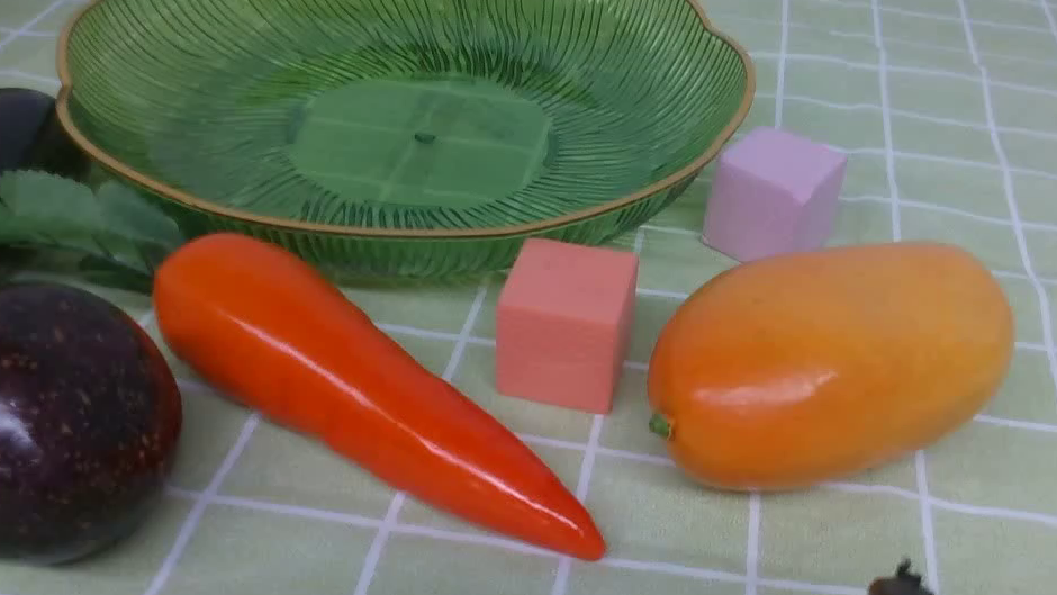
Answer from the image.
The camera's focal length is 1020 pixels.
To place the mango seen at 831,363 at the carrot seen at 358,388, which direction across the image would it travel, left or right?
(A) right
(B) left
(B)
Is the mango seen at 831,363 too wide for a parallel gripper with a 0.04m stroke?
(A) No
(B) Yes
(B)
